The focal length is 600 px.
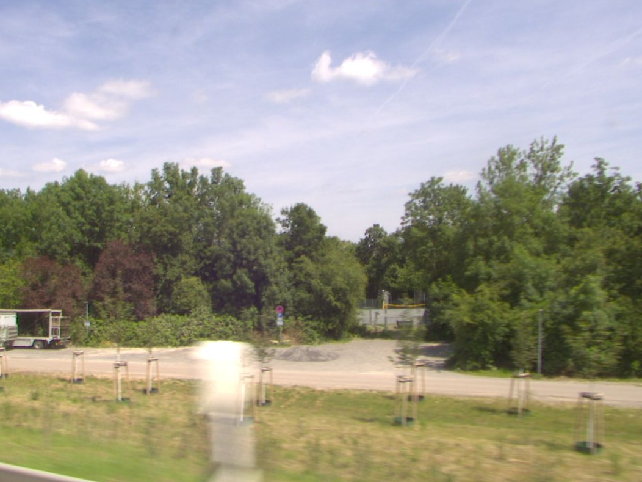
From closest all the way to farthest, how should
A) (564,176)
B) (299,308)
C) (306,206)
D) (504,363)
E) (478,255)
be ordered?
(504,363)
(478,255)
(564,176)
(299,308)
(306,206)

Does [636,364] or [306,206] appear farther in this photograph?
[306,206]

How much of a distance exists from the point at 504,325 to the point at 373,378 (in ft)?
32.0

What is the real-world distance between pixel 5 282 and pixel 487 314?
44.9 m

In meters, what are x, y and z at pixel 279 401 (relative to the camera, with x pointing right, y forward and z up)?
(-2.13, 30.11, -7.82)

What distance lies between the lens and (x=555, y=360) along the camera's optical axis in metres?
38.5

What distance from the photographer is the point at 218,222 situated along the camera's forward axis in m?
66.5

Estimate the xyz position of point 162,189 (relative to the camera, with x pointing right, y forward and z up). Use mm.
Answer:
(-17816, 66305, 5609)

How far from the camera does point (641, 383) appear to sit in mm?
36652

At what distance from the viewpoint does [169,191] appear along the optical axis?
67185 mm

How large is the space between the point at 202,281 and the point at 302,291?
13.5m

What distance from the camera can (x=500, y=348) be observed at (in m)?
40.3

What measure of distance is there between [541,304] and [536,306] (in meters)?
0.37

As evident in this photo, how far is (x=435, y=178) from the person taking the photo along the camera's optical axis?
6253 cm

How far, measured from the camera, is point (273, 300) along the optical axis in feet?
191

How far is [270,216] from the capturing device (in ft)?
201

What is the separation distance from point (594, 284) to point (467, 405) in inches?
495

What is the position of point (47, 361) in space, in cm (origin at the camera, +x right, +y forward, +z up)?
(-1959, 4028, -826)

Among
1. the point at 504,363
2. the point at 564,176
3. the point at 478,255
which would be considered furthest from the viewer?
the point at 564,176

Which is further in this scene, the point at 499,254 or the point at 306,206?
the point at 306,206

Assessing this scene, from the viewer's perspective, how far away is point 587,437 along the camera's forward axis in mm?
22370

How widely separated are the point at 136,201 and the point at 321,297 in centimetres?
2875

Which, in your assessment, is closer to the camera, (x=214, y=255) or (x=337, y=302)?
(x=337, y=302)
